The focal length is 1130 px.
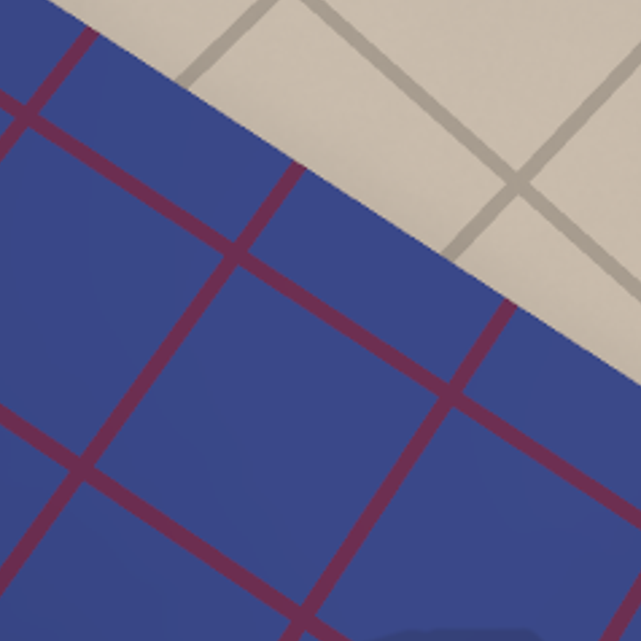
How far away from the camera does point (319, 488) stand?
0.103 meters

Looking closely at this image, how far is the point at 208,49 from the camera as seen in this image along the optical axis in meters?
0.114

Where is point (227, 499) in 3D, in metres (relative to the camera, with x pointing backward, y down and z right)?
(-0.103, 0.016, -0.008)

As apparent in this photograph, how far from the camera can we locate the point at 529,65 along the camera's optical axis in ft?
0.367

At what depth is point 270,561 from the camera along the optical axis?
4.01 inches

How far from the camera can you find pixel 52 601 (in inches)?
4.02

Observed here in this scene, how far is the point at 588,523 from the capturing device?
10.1 cm

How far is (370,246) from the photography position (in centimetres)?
10.7

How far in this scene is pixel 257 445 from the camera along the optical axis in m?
0.104

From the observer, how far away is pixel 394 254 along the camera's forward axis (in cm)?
10.7
